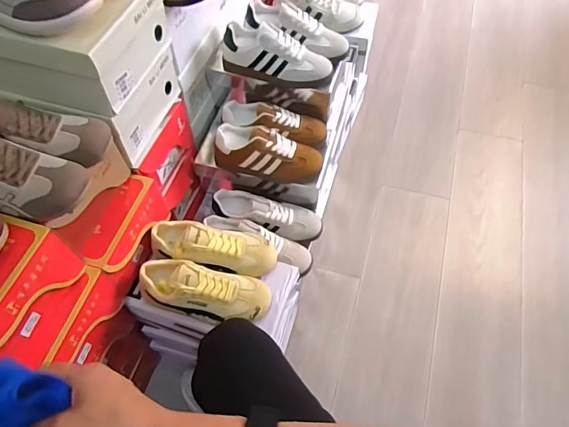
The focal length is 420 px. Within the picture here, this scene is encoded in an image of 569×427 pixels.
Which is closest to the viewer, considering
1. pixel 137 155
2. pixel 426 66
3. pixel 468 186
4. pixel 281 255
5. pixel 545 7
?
pixel 137 155

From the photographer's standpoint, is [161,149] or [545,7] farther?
[545,7]

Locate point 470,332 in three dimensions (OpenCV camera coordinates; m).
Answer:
(0.452, 0.290, 1.008)

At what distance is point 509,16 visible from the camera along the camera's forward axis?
1694mm

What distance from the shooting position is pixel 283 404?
0.54 meters

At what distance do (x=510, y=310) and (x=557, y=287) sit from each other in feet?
0.49

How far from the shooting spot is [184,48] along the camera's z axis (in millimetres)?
823

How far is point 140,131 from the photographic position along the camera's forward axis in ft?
2.46

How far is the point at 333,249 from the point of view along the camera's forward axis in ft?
3.73

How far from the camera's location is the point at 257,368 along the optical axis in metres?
0.56

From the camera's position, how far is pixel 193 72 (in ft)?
2.89

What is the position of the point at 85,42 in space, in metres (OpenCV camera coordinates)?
(-0.258, -0.220, 0.569)

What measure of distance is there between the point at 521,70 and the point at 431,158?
1.801 feet

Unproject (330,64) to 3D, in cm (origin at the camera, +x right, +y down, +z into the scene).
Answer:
(9.5, -29.7, 87.2)

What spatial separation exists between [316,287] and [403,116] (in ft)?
2.24

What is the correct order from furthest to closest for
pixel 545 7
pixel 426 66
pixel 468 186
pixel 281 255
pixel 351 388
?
pixel 545 7
pixel 426 66
pixel 468 186
pixel 351 388
pixel 281 255

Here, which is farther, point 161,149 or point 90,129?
point 161,149

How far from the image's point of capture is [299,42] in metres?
0.86

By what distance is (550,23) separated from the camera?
5.443 ft

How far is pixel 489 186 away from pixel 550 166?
217 millimetres

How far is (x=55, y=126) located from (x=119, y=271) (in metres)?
0.24

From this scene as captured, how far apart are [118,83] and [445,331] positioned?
0.88m

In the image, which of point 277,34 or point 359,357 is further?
point 359,357
